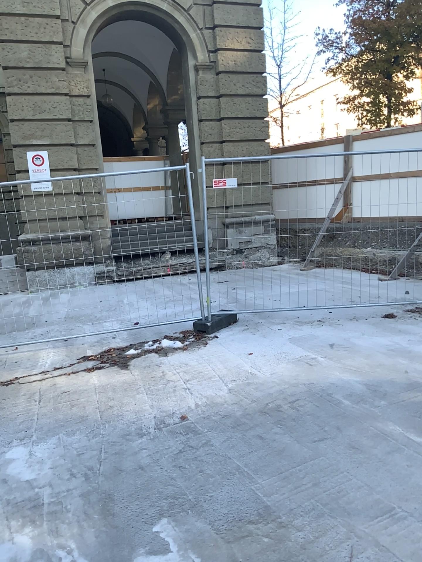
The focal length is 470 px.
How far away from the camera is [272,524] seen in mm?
2172

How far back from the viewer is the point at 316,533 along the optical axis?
2.08 metres

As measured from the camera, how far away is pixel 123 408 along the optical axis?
11.9 ft

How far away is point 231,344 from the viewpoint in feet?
16.3

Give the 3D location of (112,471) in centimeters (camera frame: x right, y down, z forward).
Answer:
(-58, 116, 275)

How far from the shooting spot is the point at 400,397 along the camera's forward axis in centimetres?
329

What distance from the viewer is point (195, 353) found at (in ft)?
15.7

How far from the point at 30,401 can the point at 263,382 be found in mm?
1955

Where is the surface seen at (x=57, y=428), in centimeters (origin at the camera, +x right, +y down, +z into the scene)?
(-111, 111, 338)

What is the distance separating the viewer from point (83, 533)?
225 cm

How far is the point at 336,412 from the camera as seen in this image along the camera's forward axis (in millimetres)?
3170

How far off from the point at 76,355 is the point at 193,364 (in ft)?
4.44

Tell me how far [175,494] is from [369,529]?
0.98 m

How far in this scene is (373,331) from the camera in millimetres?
4922

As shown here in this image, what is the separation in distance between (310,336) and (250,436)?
2.17 metres

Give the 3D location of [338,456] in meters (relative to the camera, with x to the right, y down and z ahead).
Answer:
(0.73, 1.03, 2.65)

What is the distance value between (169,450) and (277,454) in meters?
0.68
